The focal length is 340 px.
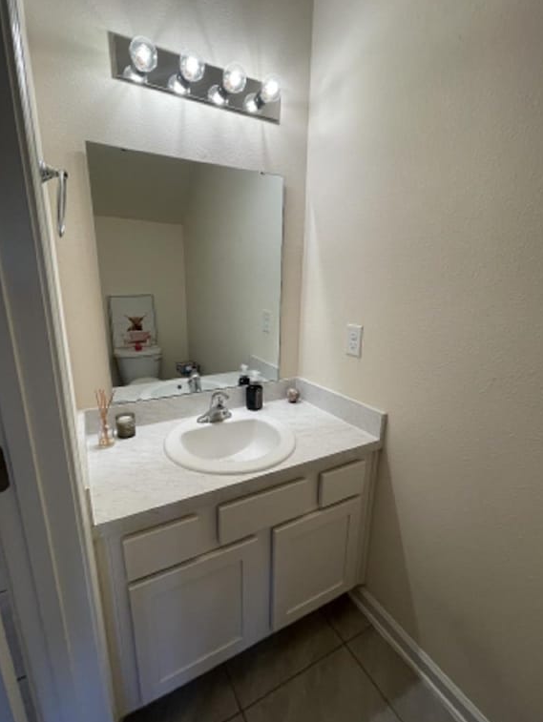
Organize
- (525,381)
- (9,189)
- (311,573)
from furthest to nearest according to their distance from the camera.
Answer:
(311,573) → (525,381) → (9,189)

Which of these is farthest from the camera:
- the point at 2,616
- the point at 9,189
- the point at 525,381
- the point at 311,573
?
the point at 311,573

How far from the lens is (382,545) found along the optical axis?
4.17 ft

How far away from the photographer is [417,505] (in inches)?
44.0

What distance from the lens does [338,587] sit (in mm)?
1267

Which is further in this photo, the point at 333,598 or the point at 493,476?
the point at 333,598

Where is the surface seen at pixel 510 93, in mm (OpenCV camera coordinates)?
(535, -600, 806)

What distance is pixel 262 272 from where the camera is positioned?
4.79 ft

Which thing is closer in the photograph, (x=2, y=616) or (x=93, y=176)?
(x=2, y=616)

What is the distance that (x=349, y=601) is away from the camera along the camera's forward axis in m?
1.41

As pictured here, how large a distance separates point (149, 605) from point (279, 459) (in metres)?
0.52

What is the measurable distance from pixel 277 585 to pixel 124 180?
4.73 feet

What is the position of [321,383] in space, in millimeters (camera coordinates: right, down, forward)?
(211, 103, 1468)

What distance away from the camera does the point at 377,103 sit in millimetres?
1114

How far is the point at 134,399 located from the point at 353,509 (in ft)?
2.99

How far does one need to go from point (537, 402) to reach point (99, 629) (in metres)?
1.11

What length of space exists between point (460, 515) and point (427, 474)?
137 mm

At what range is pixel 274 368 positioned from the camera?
153 cm

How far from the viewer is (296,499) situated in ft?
3.43

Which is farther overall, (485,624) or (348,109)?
(348,109)

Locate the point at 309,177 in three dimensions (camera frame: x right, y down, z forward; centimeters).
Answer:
(15, -75, 142)

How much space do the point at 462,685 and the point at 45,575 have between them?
4.18 ft

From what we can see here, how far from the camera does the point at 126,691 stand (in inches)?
35.0
